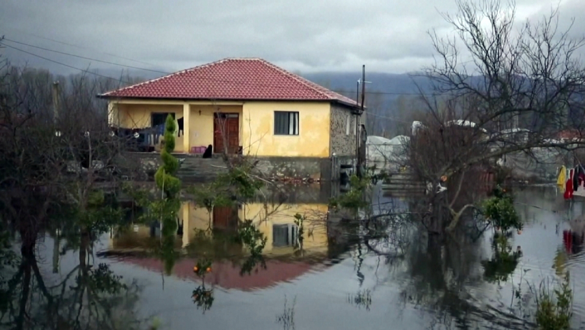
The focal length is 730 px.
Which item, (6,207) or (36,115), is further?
(36,115)

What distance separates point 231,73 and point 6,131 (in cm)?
2563

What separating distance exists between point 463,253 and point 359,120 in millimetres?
28171

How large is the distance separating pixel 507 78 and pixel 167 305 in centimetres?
799

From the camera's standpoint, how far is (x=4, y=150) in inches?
496

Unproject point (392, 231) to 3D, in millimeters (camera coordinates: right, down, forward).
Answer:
(2306, 1532, 16844)

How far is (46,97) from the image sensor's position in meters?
21.8

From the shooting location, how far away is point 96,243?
15.0 m

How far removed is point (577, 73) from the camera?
535 inches

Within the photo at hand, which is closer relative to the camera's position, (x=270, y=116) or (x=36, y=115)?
(x=36, y=115)

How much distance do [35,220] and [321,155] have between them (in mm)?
23063

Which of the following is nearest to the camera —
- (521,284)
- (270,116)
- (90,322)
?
(90,322)

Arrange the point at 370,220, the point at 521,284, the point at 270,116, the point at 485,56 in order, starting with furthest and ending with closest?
1. the point at 270,116
2. the point at 370,220
3. the point at 485,56
4. the point at 521,284

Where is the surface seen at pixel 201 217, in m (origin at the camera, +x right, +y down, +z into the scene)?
(-2.38, 1.38, 19.17)

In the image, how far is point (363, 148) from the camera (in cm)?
4191

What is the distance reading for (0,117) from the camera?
1353 centimetres

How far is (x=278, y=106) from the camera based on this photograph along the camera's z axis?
35.2 metres

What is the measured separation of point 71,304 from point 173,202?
9.27 m

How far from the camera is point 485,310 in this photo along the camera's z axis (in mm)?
10383

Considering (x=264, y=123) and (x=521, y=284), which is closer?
(x=521, y=284)

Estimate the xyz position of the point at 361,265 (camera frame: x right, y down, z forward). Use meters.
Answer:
(1.27, 1.87, 13.50)

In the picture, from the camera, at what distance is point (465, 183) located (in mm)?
18719

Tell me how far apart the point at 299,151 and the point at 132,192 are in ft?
53.6
